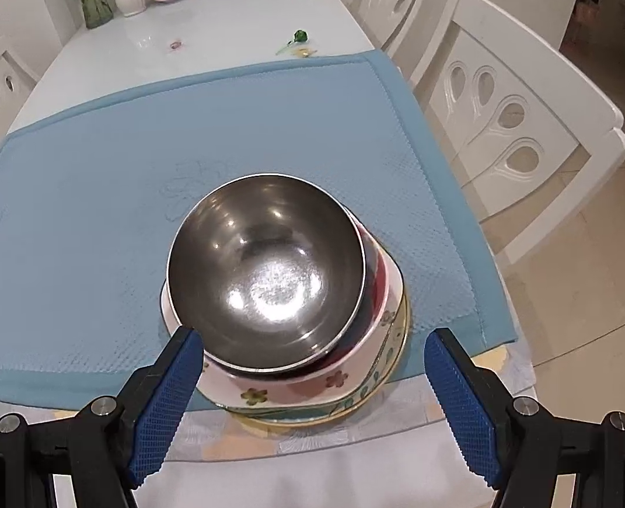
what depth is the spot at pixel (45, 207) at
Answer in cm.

39.7 cm

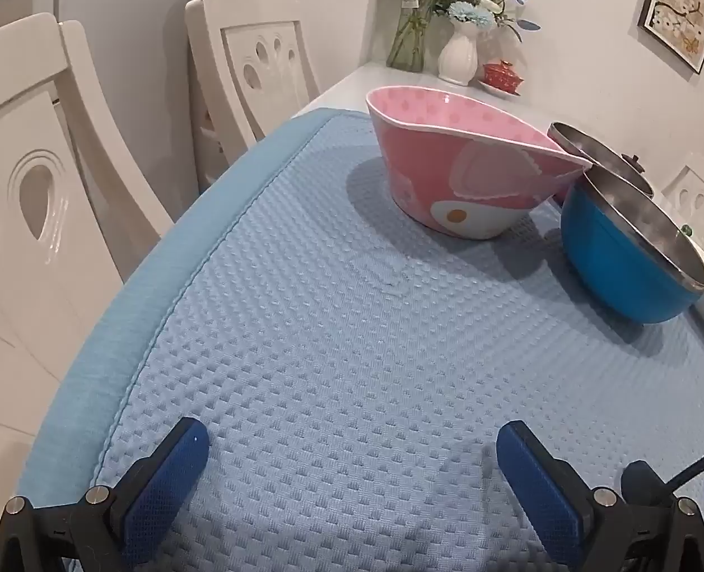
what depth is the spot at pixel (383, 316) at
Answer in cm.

16.4 cm

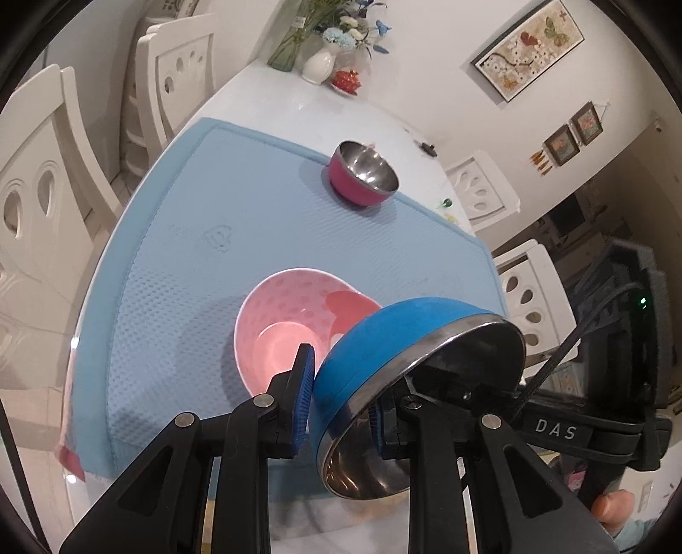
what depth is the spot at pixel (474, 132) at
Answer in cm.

95.0 cm

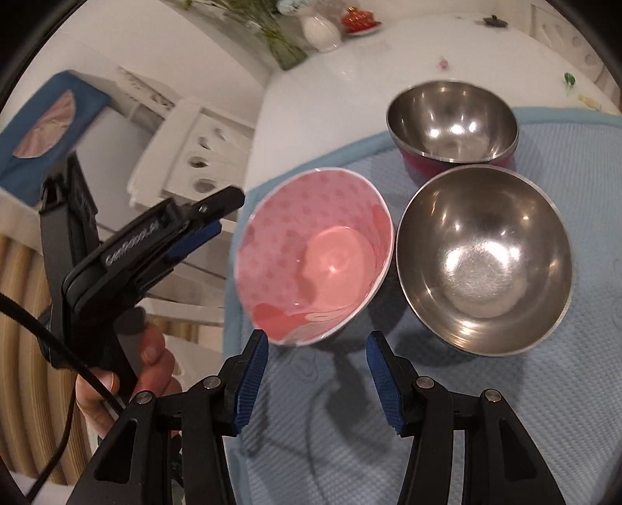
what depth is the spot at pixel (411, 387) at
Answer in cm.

7.4 cm

